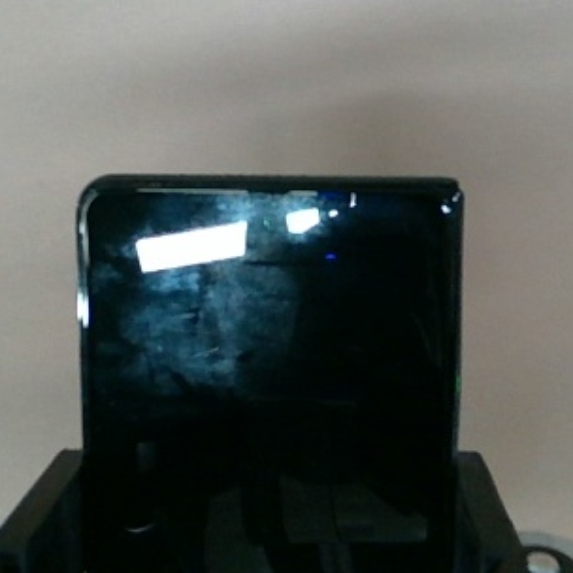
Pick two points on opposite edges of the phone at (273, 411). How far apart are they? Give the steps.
Actual size ≈ 7.2 cm
Edge pixels: (83, 411), (457, 411)
Apparent size = 457 - 83 = 374 px
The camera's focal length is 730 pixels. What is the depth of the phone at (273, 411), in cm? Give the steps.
Depth = focal length * actual size / apparent size = 730 * 7.2 / 374 = 14.1 cm
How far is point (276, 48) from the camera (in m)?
0.332
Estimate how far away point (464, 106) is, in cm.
33.7
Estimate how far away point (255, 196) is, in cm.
13.5
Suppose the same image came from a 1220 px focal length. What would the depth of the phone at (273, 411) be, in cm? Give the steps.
Depth = focal length * actual size / apparent size = 1220 * 7.2 / 374 = 23.5 cm
